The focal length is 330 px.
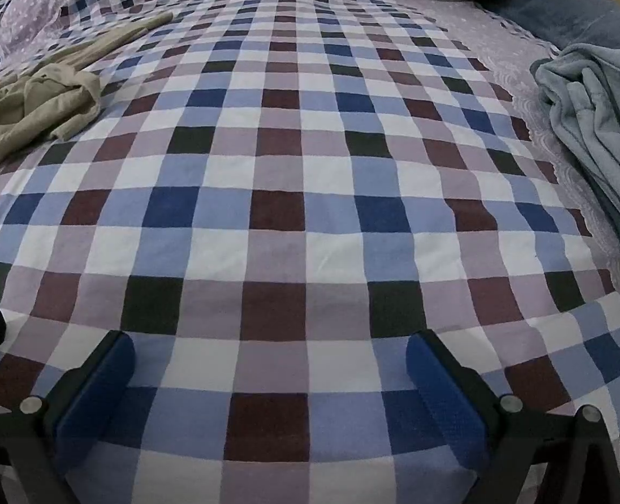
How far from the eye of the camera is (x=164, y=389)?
0.315 feet

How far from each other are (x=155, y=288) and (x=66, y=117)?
0.170m

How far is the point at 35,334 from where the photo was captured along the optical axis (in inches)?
3.94

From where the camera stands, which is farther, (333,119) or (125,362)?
(333,119)

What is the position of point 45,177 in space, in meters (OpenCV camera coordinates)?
(-0.160, -0.044, 0.152)

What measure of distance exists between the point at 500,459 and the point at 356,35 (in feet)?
1.154

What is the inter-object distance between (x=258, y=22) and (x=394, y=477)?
399 millimetres

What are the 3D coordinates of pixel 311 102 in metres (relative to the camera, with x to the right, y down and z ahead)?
(0.003, -0.095, 0.199)

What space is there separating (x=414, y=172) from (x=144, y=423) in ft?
0.542

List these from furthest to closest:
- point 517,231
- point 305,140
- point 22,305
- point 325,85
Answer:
1. point 325,85
2. point 305,140
3. point 517,231
4. point 22,305

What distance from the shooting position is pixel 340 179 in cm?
16.0

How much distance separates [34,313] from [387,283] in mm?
150

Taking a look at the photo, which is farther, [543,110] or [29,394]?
[543,110]

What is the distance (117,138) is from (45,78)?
0.439 ft

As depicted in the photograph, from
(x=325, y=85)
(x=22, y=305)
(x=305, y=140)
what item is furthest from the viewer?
(x=325, y=85)

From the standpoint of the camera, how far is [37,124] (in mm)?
165

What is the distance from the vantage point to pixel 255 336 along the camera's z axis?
0.111m

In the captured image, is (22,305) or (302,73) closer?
(22,305)

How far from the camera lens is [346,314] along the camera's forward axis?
119 millimetres

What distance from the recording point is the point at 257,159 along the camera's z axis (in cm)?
16.3

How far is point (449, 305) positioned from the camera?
12.4 centimetres

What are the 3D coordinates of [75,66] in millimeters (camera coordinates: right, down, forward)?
(-263, -213, 266)

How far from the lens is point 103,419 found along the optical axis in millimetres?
73
